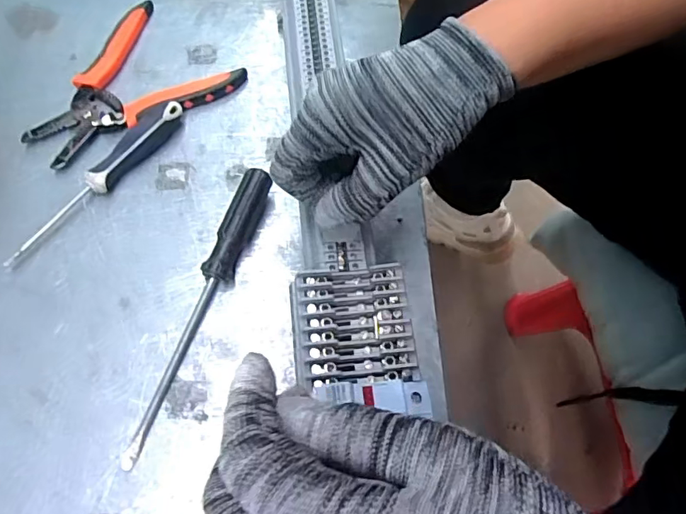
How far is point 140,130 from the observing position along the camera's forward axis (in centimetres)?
35.9

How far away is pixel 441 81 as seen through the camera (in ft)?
0.796

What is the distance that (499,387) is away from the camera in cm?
76.1

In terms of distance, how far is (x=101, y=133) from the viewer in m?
0.372

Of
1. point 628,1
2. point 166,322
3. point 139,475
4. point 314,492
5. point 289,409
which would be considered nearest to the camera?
point 314,492

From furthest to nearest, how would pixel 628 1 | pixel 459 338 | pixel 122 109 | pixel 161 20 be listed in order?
1. pixel 459 338
2. pixel 161 20
3. pixel 122 109
4. pixel 628 1

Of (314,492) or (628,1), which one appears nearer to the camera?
(314,492)

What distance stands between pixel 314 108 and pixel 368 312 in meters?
0.119

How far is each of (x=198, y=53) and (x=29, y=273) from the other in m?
0.221

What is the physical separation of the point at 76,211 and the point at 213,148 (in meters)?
0.107

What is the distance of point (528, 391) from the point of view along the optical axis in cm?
76.0

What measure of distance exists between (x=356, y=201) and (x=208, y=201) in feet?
0.473

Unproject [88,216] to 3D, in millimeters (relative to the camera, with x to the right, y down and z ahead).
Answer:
(-181, -29, 350)

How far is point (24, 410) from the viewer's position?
0.297 metres

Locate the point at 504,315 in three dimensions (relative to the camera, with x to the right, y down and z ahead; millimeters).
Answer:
(259, 94, 819)

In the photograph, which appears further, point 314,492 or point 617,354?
point 617,354

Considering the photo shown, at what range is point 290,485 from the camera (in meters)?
0.150

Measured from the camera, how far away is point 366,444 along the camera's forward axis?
0.170 meters

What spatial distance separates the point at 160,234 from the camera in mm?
349

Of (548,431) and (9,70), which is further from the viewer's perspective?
(548,431)

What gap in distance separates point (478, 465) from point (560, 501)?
0.029m

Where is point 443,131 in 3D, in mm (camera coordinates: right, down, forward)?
(50, -62, 248)

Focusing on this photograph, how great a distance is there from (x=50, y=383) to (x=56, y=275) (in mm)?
71
